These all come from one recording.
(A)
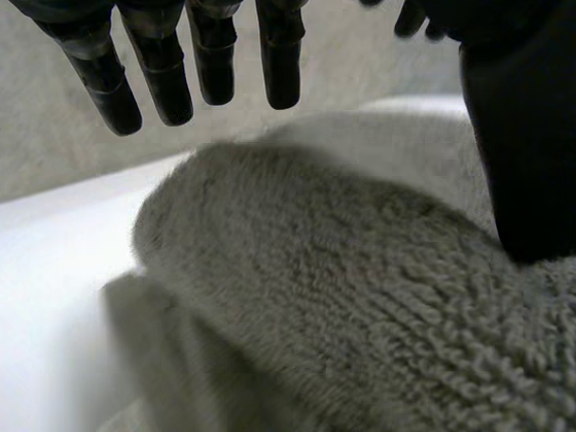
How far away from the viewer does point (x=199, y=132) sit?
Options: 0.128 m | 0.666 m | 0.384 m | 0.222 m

0.666 m

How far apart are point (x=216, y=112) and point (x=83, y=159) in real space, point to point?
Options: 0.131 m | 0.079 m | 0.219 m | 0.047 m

0.219 m

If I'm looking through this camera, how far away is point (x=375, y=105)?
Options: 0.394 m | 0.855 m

0.855 m

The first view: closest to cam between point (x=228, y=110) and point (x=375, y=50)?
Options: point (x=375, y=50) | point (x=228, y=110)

point (x=228, y=110)

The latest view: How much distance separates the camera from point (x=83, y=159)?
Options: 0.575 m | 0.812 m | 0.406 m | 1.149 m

0.575 m

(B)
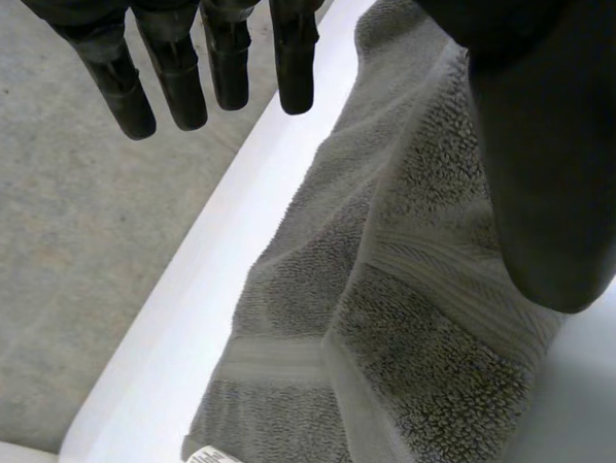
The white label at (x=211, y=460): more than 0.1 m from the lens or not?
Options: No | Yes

Yes

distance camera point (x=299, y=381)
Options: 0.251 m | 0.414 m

0.251 m

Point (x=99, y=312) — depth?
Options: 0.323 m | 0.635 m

0.635 m

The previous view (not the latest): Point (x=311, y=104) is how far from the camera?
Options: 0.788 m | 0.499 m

0.788 m

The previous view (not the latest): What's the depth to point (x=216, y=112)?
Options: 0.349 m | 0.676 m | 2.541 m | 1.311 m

0.676 m

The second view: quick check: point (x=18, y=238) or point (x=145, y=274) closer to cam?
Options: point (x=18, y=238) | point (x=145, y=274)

point (x=18, y=238)

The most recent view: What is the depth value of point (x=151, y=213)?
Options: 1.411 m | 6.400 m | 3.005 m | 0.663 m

0.663 m

